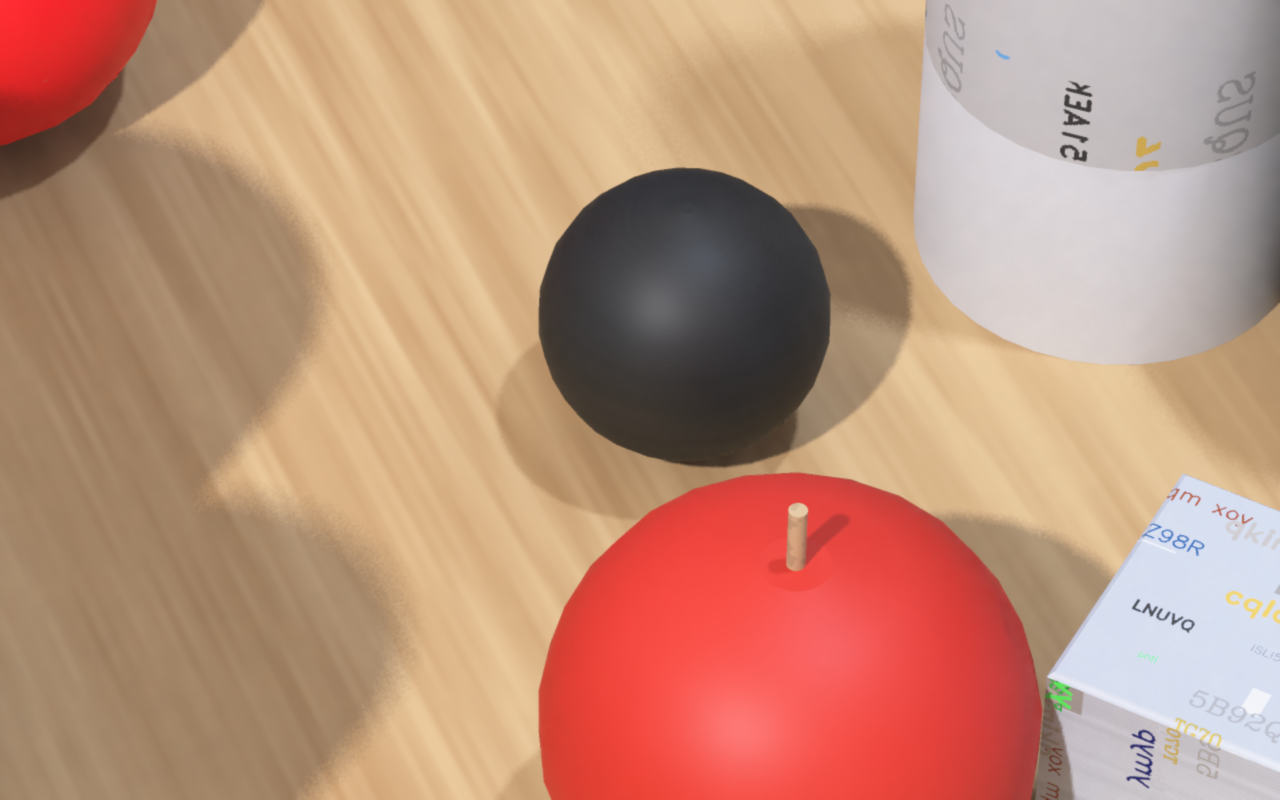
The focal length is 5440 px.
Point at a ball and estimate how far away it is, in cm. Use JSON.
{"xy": [684, 314], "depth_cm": 77.3}
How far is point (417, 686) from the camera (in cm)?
77.2
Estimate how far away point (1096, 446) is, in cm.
80.6
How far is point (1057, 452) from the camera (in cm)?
80.5
